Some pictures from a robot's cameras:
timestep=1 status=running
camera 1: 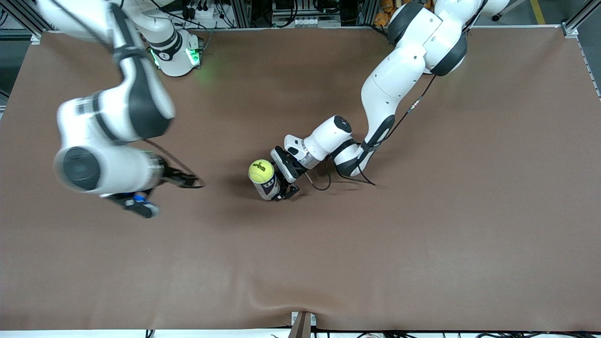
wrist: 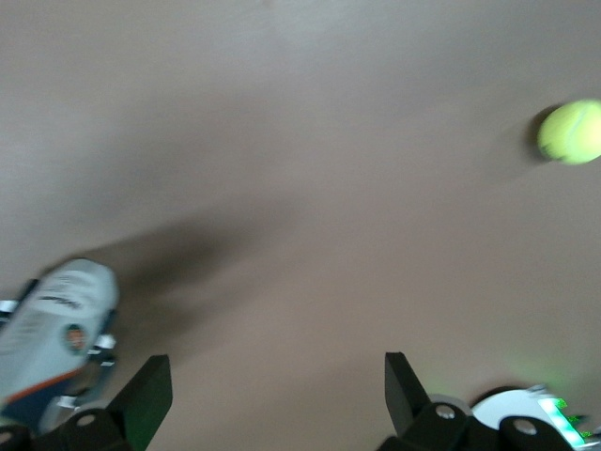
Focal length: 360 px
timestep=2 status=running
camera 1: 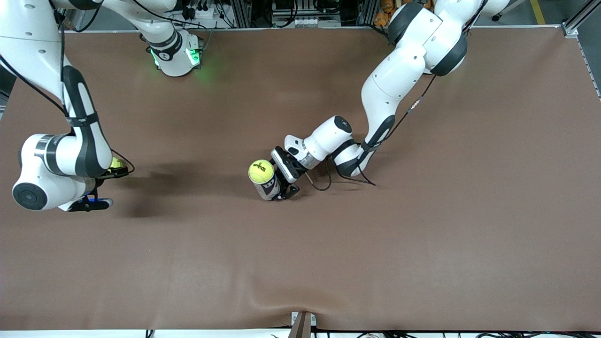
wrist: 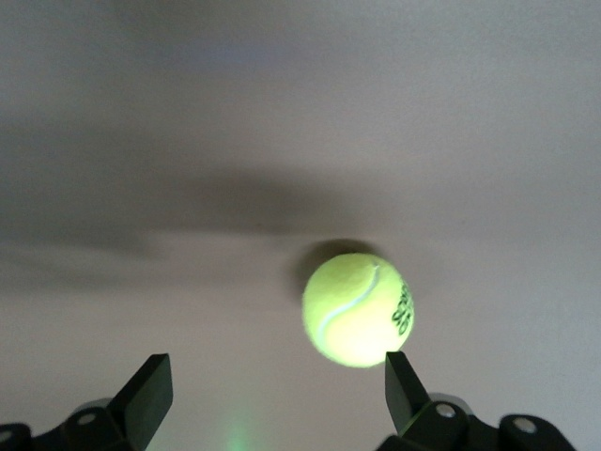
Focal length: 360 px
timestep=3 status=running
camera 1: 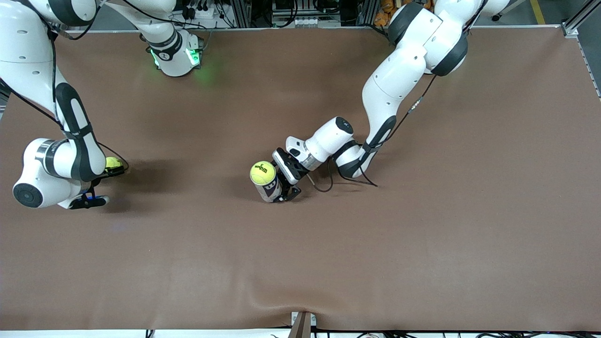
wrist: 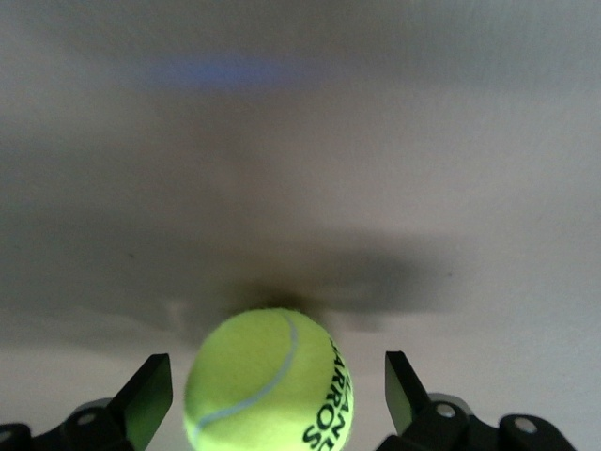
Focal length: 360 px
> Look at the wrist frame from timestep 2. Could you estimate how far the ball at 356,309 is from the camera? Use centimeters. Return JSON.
{"answer_cm": 19.6}
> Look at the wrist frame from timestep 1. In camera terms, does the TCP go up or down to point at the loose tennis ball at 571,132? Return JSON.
{"answer": "up"}
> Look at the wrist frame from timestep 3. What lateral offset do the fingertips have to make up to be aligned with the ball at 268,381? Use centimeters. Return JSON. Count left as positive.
{"left_cm": 0.1}
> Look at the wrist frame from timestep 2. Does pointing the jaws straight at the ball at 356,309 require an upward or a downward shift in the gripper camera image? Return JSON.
{"answer": "up"}
